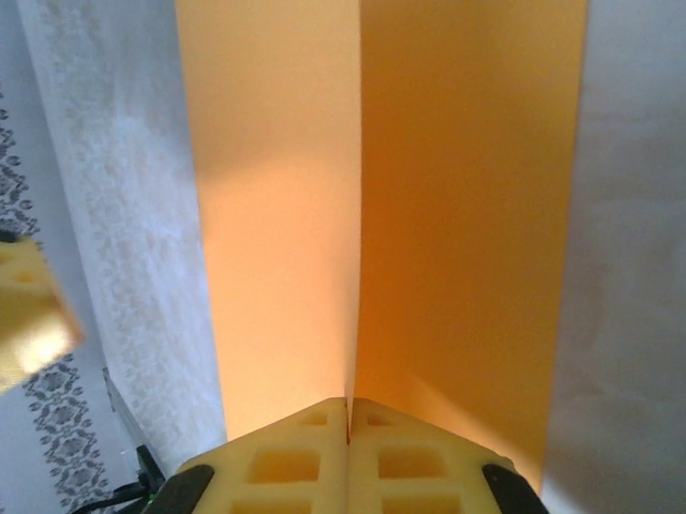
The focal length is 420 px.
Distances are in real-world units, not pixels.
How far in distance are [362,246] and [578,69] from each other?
0.06 meters

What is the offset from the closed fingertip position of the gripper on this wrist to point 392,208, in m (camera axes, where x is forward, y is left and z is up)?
(0.002, -0.011, 0.047)

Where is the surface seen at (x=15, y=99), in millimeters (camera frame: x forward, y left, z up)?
(551, 433, 215)

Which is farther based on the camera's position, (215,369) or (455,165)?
(215,369)

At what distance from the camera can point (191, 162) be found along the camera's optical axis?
0.19 metres

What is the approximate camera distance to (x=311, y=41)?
4.06 inches

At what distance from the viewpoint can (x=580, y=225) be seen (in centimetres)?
6.7

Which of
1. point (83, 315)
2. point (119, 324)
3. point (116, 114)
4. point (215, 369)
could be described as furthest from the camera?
point (83, 315)

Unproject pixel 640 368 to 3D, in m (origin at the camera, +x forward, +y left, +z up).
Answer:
(0.066, -0.047, -0.017)

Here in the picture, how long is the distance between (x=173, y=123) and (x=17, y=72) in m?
0.53

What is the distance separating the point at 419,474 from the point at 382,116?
0.234ft

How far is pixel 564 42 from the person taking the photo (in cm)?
6.3

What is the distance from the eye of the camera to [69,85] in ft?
1.18

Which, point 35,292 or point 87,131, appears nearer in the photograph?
point 35,292

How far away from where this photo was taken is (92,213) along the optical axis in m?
0.42

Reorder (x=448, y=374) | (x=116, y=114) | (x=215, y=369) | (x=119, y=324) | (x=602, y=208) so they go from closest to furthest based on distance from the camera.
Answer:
(x=602, y=208), (x=448, y=374), (x=215, y=369), (x=116, y=114), (x=119, y=324)

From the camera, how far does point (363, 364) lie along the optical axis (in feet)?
0.38

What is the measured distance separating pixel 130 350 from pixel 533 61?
464mm

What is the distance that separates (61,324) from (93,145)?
0.29m

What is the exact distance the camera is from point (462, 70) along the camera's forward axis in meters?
0.08

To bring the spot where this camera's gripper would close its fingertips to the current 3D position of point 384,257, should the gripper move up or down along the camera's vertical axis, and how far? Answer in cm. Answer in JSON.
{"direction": "up", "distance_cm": 3.6}

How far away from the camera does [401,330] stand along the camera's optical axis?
102mm

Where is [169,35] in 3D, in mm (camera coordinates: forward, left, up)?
(174, 72, 94)

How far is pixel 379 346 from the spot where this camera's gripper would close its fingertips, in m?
0.02

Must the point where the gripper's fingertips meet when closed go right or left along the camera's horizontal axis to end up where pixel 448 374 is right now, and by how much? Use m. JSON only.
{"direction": "right", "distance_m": 0.023}

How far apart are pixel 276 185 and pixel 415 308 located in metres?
0.06

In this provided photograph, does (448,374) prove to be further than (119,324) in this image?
No
